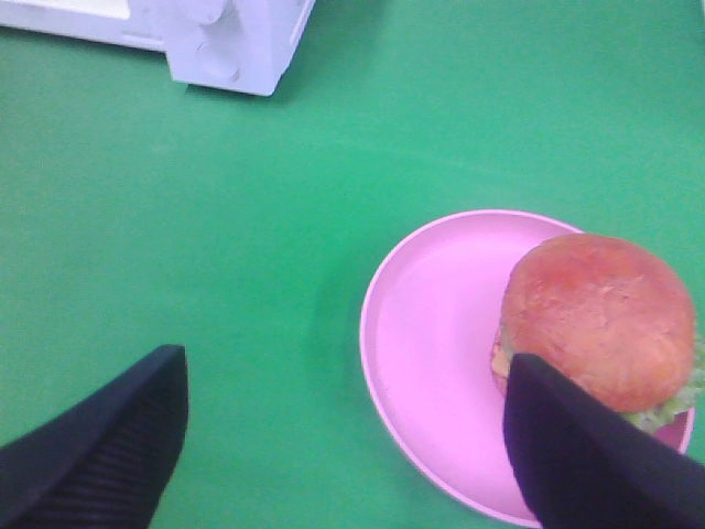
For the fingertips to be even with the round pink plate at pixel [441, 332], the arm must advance nine inches.
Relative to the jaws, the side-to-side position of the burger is five inches right.
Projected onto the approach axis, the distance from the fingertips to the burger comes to six inches.
